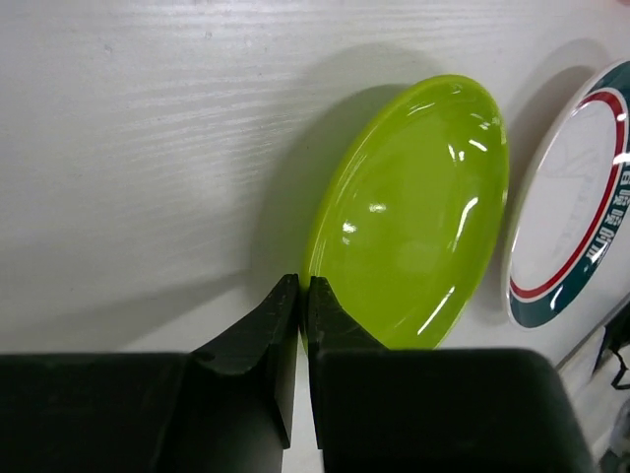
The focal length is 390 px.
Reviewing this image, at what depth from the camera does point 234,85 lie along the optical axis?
0.12m

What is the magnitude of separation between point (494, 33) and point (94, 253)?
0.639 ft

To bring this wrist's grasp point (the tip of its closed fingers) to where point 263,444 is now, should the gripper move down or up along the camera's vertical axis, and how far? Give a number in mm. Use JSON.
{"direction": "down", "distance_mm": 19}

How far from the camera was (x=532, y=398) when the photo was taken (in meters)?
0.03

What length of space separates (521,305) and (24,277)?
0.30 metres

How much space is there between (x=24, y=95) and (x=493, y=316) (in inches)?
12.08

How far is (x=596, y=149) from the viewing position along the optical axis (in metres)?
0.29

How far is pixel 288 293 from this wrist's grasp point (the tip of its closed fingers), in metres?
0.03

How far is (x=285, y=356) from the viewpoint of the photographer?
97 millimetres

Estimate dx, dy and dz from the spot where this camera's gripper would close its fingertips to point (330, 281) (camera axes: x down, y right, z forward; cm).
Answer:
(0.0, 1.1, 0.8)

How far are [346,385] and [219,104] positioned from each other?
105 millimetres

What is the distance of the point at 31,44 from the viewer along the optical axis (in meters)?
0.09

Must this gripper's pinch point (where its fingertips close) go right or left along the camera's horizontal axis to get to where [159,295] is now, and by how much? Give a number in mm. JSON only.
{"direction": "left", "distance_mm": 46}

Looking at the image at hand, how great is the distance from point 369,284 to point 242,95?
0.10 m

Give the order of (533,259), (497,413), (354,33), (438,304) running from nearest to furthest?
1. (497,413)
2. (354,33)
3. (438,304)
4. (533,259)

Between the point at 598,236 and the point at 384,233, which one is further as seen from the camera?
the point at 598,236

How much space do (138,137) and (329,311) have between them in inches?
2.81

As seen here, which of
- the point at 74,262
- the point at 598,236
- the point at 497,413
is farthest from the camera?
the point at 598,236

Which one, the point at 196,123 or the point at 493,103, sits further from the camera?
the point at 493,103

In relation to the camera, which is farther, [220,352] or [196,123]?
[196,123]

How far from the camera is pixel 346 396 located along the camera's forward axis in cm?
3.1

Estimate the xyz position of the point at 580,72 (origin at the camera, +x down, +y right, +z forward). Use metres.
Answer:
(-0.110, 0.170, 0.247)

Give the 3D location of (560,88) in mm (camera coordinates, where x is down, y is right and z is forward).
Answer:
(-96, 152, 239)

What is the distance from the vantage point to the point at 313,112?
0.451ft

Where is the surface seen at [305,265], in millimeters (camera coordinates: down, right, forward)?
(8, -4, 139)

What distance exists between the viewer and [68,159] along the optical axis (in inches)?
3.87

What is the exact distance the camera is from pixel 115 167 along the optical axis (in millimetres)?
106
